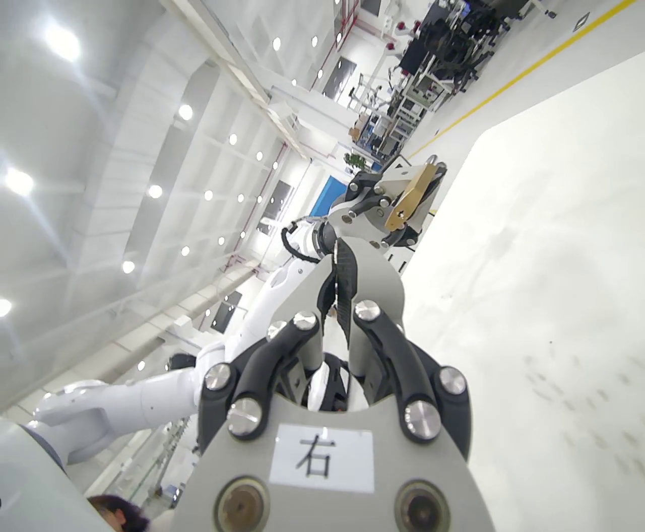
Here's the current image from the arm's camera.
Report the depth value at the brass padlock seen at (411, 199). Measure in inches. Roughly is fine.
7in
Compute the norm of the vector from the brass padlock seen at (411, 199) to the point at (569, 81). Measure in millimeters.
2142mm
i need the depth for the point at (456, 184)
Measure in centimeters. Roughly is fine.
53cm
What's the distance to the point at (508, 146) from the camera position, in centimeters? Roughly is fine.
39cm
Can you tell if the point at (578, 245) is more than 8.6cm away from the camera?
Yes
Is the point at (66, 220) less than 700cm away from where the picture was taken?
Yes
